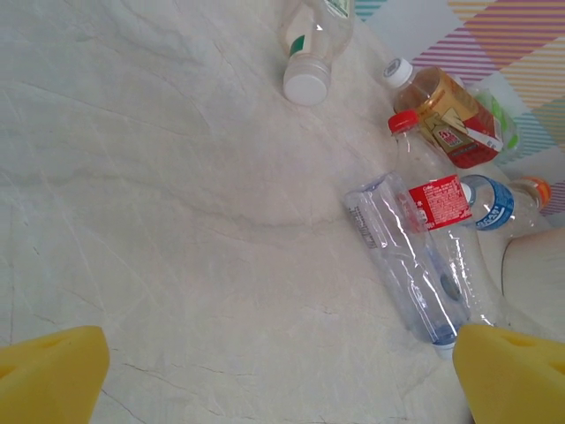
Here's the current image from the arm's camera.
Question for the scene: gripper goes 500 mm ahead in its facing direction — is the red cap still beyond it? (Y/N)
N
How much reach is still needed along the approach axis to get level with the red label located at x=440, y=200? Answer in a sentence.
The gripper's remaining advance to be level with the red label located at x=440, y=200 is 241 mm.
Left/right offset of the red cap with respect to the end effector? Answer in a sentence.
Seen from the wrist camera, the red cap is offset from the fingertips by 136 mm to the right.
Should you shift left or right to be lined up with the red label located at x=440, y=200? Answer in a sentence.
To line up with the red label located at x=440, y=200, the gripper must shift right.
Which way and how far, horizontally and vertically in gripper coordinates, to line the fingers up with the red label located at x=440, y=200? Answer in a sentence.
The gripper should go 159 mm to the right and 65 mm down.
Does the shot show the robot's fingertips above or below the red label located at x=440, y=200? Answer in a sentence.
In the shot, the robot's fingertips are below the red label located at x=440, y=200.
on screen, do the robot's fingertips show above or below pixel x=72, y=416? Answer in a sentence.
The robot's fingertips appear above pixel x=72, y=416 in the camera image.
